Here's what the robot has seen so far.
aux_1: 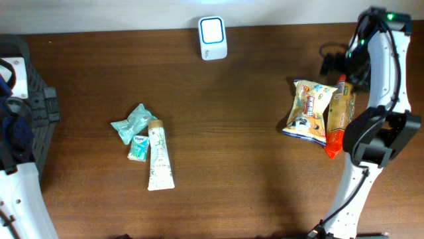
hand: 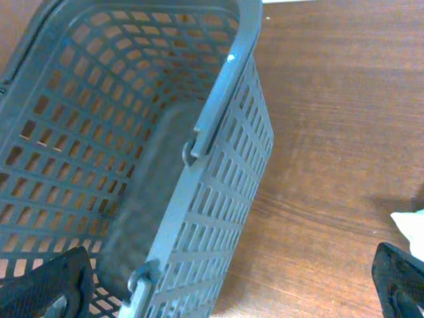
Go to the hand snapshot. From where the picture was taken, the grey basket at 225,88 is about 21 cm away.
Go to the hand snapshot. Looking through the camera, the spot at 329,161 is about 44 cm away.
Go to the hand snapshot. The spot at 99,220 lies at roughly 51 cm from the camera.
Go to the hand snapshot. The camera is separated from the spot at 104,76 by 43 cm.
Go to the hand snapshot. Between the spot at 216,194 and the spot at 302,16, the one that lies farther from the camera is the spot at 302,16.
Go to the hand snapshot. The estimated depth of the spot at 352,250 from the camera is 39 cm.
